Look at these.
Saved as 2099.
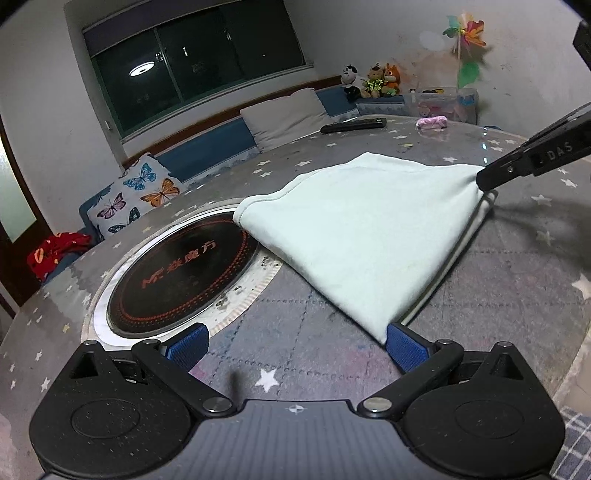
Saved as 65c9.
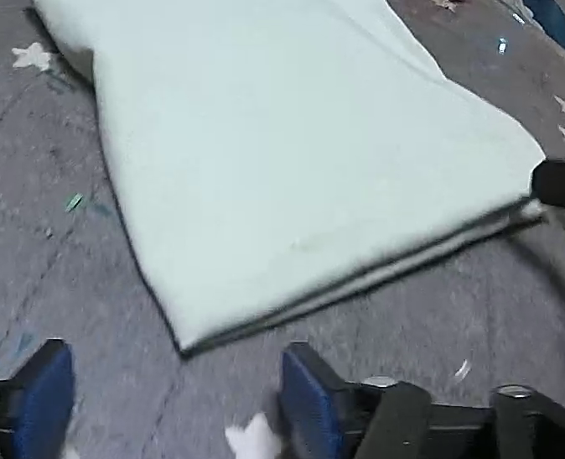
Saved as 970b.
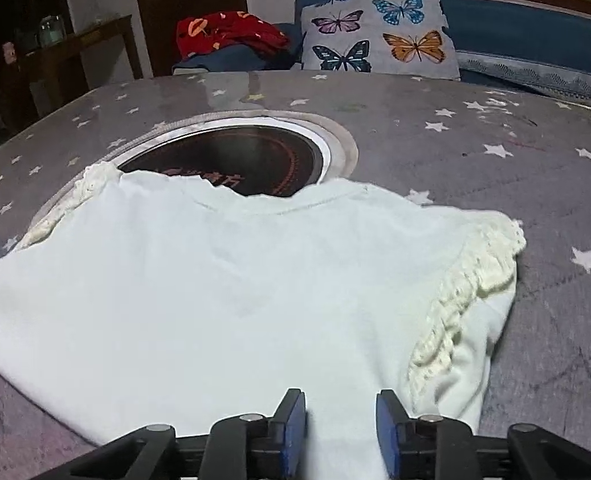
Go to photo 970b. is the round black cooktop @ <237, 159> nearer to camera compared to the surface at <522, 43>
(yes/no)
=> yes
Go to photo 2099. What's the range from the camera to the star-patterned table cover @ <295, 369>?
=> approximately 16.0 centimetres
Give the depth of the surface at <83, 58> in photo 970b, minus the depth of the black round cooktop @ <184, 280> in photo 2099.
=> 256.0 centimetres
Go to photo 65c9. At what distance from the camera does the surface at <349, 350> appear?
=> approximately 20.2 centimetres
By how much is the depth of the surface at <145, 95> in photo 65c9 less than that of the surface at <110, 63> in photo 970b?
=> 256.0 centimetres
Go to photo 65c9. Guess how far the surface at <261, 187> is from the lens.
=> approximately 21.3 centimetres
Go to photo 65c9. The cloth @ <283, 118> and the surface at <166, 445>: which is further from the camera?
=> the cloth @ <283, 118>
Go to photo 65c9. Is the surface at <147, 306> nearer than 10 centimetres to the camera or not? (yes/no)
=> no
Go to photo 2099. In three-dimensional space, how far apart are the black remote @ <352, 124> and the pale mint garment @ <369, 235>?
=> approximately 48.7 centimetres
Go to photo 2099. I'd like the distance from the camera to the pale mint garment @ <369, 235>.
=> approximately 20.7 centimetres
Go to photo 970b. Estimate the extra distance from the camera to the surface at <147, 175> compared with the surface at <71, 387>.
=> approximately 17.2 centimetres
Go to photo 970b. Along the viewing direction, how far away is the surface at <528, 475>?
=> approximately 6.0 centimetres
